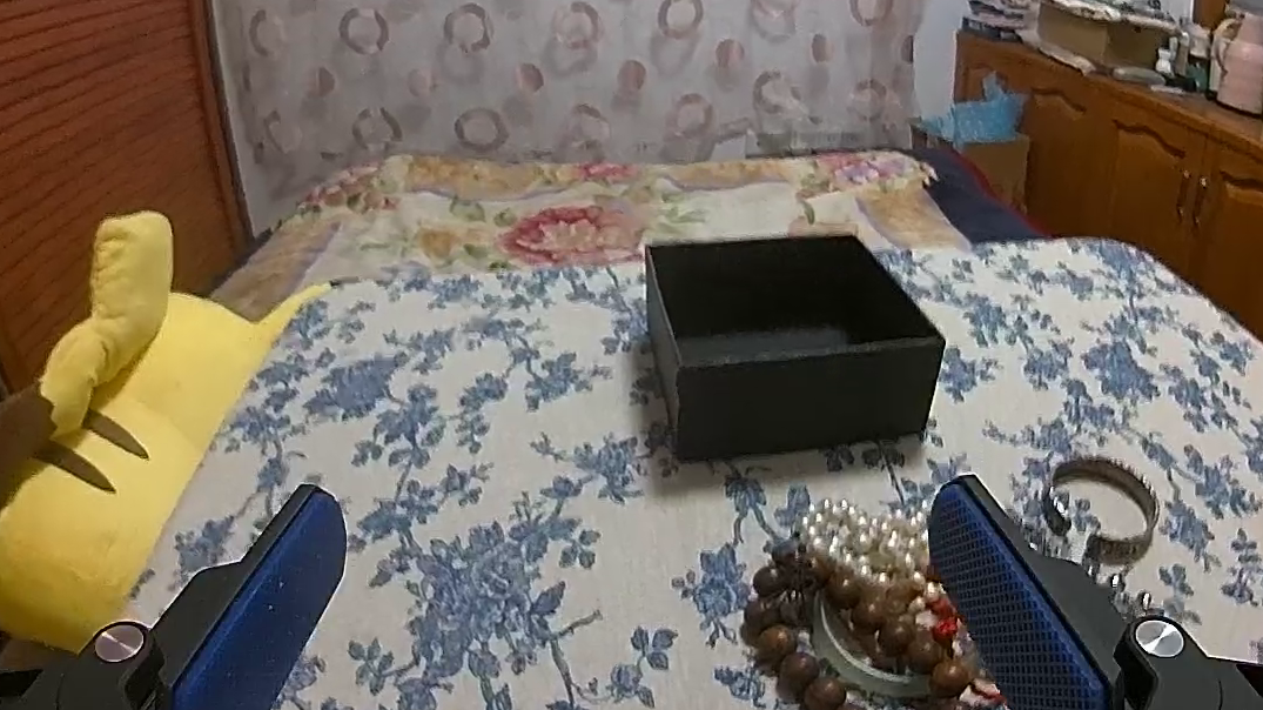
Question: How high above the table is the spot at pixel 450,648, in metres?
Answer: Its height is 0.000m.

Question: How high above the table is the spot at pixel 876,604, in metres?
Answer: Its height is 0.016m.

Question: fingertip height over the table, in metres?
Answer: I'd estimate 0.138m.

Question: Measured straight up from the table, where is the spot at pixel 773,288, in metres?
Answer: It's 0.027m up.

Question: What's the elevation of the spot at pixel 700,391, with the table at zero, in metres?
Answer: It's 0.043m up.

